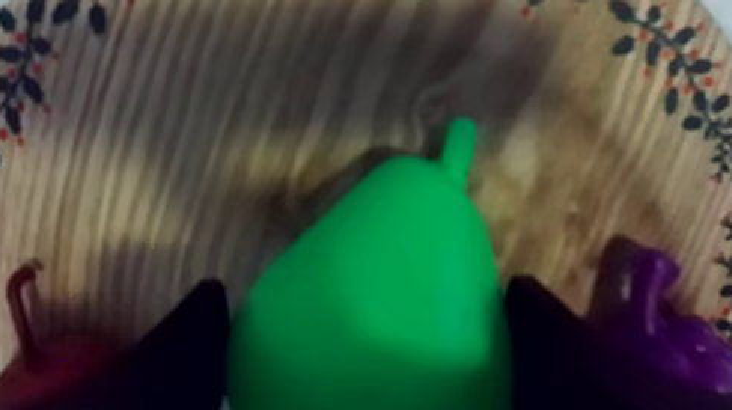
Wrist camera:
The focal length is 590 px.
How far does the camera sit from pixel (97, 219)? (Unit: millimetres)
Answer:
165
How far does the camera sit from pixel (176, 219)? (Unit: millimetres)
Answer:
168
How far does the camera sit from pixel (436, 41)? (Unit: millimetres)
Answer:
160
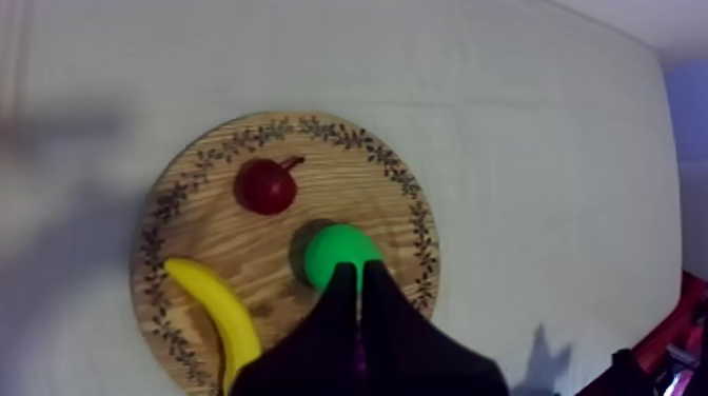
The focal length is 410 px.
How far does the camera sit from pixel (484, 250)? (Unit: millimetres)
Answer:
506
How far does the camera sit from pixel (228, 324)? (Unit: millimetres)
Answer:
335
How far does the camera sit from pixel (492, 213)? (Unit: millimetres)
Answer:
517
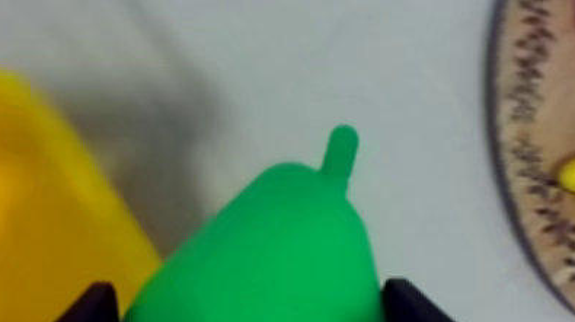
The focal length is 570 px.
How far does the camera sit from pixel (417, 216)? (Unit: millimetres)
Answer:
328
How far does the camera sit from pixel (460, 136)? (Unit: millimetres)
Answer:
324
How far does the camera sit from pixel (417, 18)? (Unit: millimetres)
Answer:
319
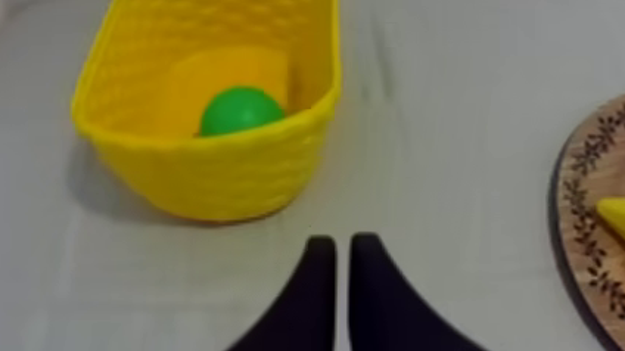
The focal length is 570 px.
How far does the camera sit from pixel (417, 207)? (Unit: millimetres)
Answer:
461
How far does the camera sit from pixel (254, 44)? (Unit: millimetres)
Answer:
548
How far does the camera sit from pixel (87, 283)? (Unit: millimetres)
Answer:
437
